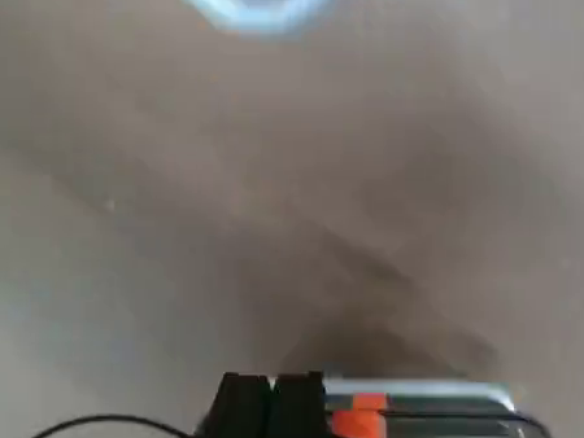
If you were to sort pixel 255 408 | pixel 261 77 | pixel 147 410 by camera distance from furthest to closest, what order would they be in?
pixel 147 410, pixel 261 77, pixel 255 408

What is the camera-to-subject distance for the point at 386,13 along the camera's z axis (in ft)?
0.559

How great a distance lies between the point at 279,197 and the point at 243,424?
0.352 ft

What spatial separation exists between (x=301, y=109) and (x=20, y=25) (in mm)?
112

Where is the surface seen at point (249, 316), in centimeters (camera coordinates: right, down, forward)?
(-2.0, 4.6, 23.5)

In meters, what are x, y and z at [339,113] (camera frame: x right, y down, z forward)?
(0.018, -0.039, 0.187)

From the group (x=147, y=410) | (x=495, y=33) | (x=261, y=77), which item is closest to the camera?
(x=495, y=33)

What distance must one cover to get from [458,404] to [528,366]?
36 millimetres

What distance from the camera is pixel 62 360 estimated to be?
0.888 ft

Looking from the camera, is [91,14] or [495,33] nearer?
[495,33]

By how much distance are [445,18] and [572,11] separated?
0.039 metres

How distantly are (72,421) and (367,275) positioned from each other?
201 mm

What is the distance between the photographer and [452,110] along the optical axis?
7.07 inches

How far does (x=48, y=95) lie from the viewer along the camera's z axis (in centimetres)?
20.6

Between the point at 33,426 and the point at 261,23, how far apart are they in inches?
10.71

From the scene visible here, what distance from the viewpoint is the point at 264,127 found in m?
0.195

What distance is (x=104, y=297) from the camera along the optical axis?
24.6cm

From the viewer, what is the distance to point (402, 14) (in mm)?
170

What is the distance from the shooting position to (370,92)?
0.598 ft

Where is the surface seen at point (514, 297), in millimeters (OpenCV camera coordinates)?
(93, 33, 206)

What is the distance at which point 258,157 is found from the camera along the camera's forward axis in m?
0.200

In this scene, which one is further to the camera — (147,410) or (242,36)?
(147,410)

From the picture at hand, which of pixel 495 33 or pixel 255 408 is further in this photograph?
pixel 495 33
